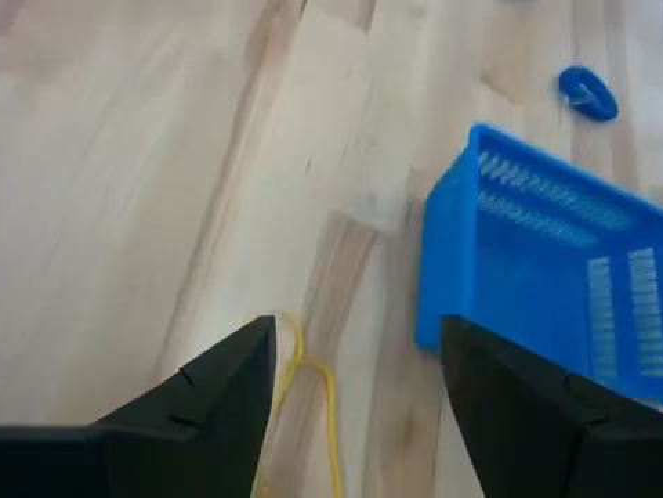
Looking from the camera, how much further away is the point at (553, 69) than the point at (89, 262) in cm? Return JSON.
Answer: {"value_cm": 18.1}
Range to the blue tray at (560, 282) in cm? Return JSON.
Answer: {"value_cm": 28.2}
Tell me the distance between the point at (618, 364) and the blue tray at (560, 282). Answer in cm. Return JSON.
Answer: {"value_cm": 5.5}
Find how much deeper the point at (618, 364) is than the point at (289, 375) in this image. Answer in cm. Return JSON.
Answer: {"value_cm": 6.6}
